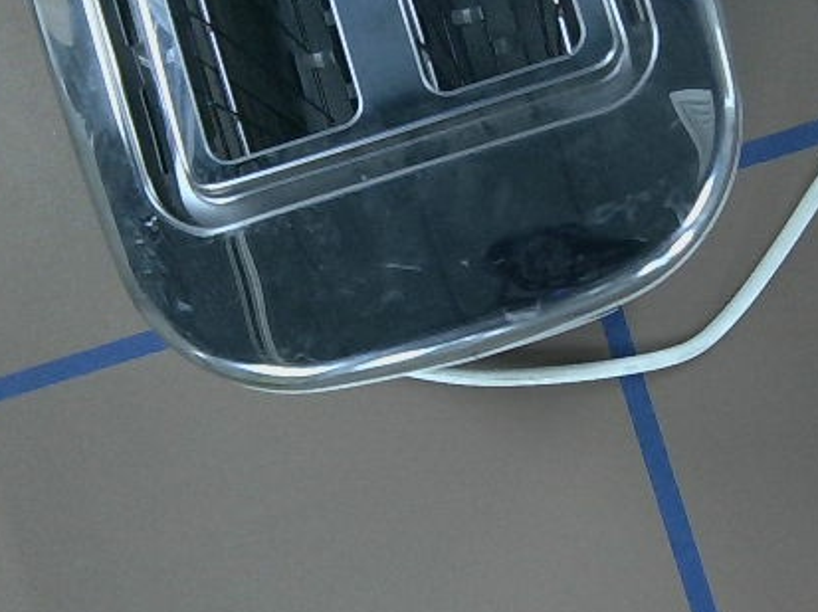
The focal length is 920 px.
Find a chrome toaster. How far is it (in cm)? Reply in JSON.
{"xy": [397, 86], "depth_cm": 20.8}
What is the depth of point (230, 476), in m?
0.398
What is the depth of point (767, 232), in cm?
38.0
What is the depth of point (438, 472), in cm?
39.0
